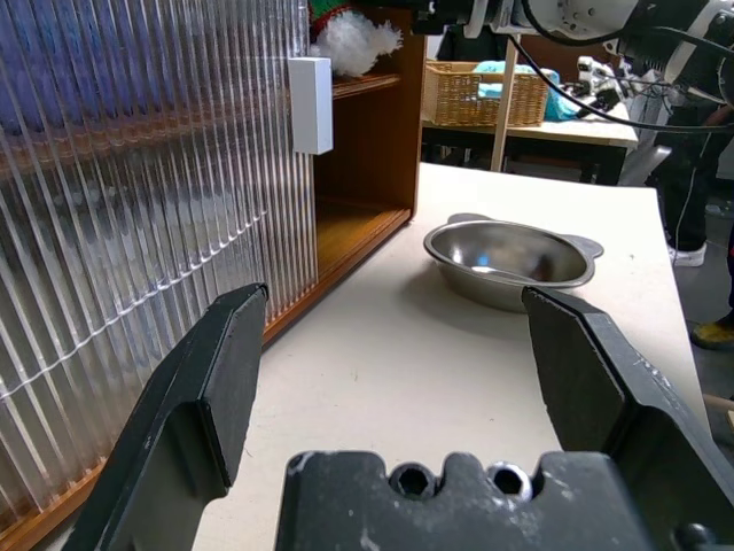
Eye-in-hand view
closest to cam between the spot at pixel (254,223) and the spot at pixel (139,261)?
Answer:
The spot at pixel (139,261)
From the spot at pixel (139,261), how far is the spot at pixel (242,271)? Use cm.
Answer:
8.0 centimeters
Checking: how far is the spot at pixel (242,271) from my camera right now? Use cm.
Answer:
29.2 centimeters
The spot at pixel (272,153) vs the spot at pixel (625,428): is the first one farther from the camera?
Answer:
Yes
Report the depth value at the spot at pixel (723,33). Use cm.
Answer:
30.4 centimeters
